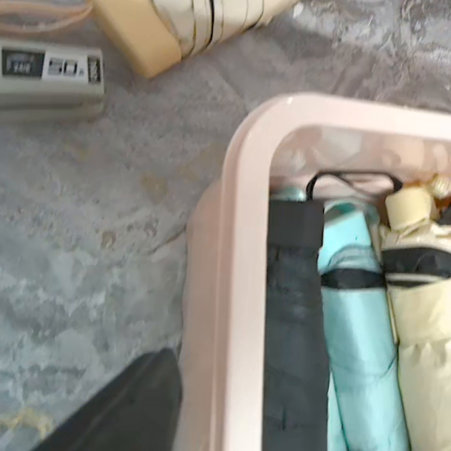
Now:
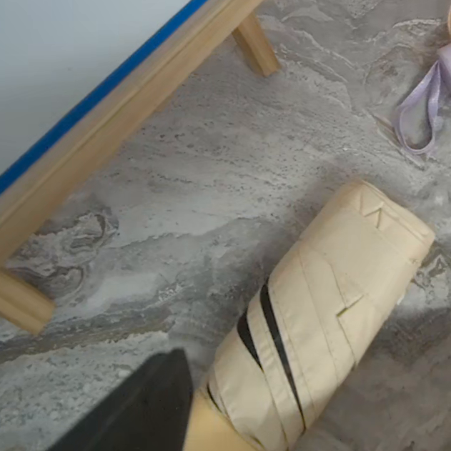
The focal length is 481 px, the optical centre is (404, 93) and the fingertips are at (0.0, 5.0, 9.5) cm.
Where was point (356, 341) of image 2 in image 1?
[268, 0]
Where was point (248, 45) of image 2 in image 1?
out of view
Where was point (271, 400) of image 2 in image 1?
[191, 0]
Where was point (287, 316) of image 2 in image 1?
out of view
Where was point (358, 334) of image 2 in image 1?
out of view
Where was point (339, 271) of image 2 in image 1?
out of view
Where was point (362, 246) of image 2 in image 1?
out of view
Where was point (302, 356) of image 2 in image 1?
out of view
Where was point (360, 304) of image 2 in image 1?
out of view
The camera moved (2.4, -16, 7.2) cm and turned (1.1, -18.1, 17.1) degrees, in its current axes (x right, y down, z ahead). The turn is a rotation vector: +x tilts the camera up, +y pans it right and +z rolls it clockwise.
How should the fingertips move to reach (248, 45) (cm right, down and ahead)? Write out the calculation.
Match in image 1: out of view, so can't triangulate
Estimated depth: about 30.0 cm
Right of the camera: about -9.7 cm
Down from the camera: about -2.8 cm
Offset = (right, down, depth) - fingertips = (-9.7, -2.8, 30.0) - (0.0, 5.0, 9.5) = (-9.7, -7.8, 20.5) cm
Is that point where the fingertips would close? no
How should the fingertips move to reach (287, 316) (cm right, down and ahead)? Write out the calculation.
Match in image 1: out of view, so can't triangulate
Estimated depth: about 24.7 cm
Right of the camera: about -6.0 cm
Down from the camera: about 10.7 cm
Offset = (right, down, depth) - fingertips = (-6.0, 10.7, 24.7) - (0.0, 5.0, 9.5) = (-6.0, 5.7, 15.2) cm
Is that point where the fingertips would close? no
